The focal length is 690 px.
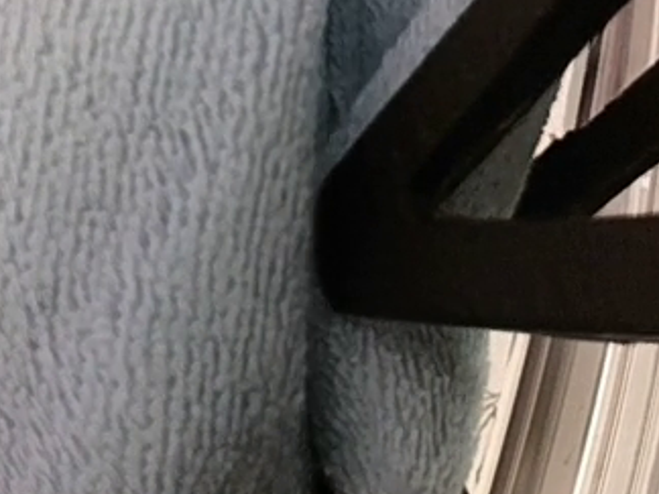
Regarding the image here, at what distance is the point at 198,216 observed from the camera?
0.065m

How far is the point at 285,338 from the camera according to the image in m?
0.072

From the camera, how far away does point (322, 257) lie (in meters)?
0.079

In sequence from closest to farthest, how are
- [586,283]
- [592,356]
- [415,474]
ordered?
[586,283] < [415,474] < [592,356]

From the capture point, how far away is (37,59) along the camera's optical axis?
57 millimetres

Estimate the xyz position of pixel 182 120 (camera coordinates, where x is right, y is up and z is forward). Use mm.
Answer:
(-14, 12, 63)

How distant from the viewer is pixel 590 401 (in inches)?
6.97

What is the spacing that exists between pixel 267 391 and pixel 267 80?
1.24 inches

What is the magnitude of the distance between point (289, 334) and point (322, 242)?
0.041 ft

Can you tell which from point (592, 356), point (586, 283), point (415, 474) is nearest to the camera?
point (586, 283)

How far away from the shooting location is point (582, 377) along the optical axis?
0.592 ft

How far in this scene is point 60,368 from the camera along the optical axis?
0.198 ft

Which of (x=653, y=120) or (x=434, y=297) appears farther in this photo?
(x=653, y=120)

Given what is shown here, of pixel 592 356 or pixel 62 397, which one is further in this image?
pixel 592 356

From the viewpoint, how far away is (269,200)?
7.0 cm

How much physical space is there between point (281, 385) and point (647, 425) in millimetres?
174

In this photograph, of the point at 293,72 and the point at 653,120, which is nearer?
the point at 293,72

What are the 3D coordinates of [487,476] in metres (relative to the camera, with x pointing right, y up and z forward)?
(0.034, -0.052, 0.148)

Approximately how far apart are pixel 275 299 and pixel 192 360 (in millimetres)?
11

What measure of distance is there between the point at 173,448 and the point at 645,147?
3.14 inches

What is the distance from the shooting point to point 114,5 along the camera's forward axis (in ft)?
0.197

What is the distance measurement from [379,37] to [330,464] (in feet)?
0.169

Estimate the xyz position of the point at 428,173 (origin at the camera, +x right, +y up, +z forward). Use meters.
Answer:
(0.010, 0.008, 0.072)
